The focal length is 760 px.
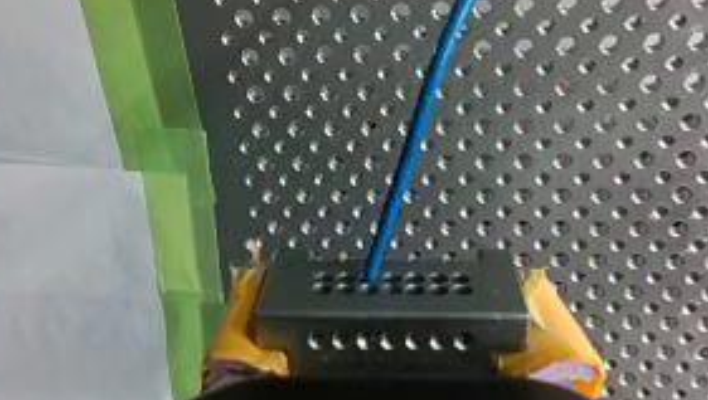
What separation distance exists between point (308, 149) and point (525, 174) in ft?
0.383

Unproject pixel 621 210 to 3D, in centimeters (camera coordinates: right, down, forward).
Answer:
(14.2, 0.5, 40.0)

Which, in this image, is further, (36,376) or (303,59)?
(36,376)

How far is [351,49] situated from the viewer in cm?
38.2

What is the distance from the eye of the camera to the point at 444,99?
386 millimetres

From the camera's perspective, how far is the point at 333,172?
41.4 cm

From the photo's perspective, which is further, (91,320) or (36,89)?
(91,320)

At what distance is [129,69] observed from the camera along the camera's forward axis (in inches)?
16.02

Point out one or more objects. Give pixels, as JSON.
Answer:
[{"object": "blue cable", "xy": [432, 89]}, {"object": "connector", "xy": [394, 303]}]

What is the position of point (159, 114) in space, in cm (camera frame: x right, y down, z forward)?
(-10.5, -4.7, 41.6)

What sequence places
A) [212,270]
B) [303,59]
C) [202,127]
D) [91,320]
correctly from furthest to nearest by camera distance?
[91,320]
[212,270]
[202,127]
[303,59]

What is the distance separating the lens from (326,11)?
1.236ft

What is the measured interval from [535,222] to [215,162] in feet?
0.588

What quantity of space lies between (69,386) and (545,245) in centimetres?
34.0

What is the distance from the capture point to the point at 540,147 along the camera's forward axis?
1.282 ft

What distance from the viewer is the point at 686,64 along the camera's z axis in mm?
358

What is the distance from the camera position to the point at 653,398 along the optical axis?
44.8 cm

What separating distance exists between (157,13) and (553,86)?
0.204 m
